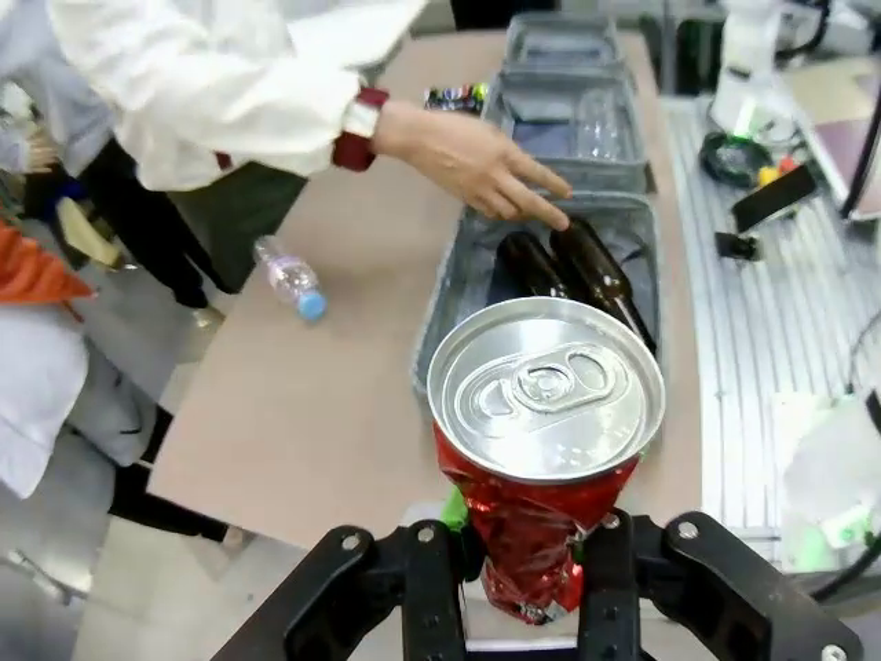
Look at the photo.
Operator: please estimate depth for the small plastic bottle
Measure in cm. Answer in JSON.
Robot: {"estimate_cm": 60.4}
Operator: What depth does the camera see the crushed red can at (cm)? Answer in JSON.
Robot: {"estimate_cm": 10.4}
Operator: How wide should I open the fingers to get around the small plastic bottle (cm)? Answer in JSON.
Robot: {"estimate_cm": 5.3}
